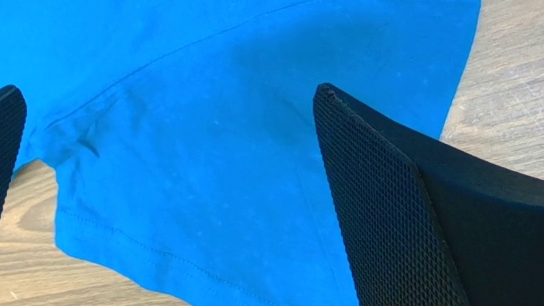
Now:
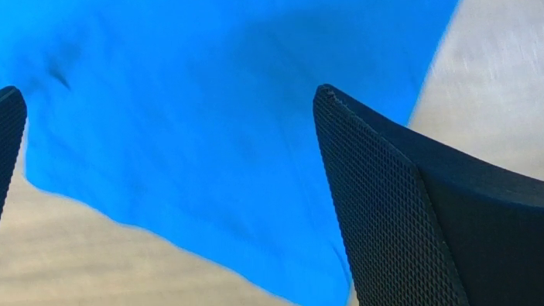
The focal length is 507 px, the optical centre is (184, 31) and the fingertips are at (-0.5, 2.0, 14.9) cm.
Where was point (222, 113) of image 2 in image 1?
[240, 171]
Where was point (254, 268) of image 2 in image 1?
out of view
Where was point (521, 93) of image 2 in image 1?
[531, 151]
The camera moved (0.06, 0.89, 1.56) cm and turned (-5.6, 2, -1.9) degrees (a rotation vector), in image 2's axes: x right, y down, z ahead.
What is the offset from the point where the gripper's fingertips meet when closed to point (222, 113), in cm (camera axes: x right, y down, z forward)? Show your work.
In image 1: (240, 171)
Lens distortion: small
Without the rotation = (240, 171) rotated by (5.6, -2, 1.9) degrees = (217, 120)
Disparity in y = 120 - 113 = 7 px, too small to triangulate
Depth by eye ~ 23.5 cm
Right of the camera = (x - centre x) * depth / focal length = (222 - 184) * 23.5 / 507 = 1.8 cm
Down from the camera = (y - centre y) * depth / focal length = (113 - 31) * 23.5 / 507 = 3.8 cm
Offset = (right, down, depth) - fingertips = (1.8, 3.8, 23.5) - (-0.5, 2.0, 14.9) = (2.3, 1.8, 8.6) cm
Between the fingers? no
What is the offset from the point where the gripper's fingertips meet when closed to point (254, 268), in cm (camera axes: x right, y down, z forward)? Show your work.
In image 1: out of view, so can't triangulate
Depth by eye ~ 24.6 cm
Right of the camera = (x - centre x) * depth / focal length = (254 - 184) * 24.6 / 507 = 3.4 cm
Down from the camera = (y - centre y) * depth / focal length = (268 - 31) * 24.6 / 507 = 11.5 cm
Offset = (right, down, depth) - fingertips = (3.4, 11.5, 24.6) - (-0.5, 2.0, 14.9) = (3.9, 9.5, 9.7) cm
Between the fingers? no
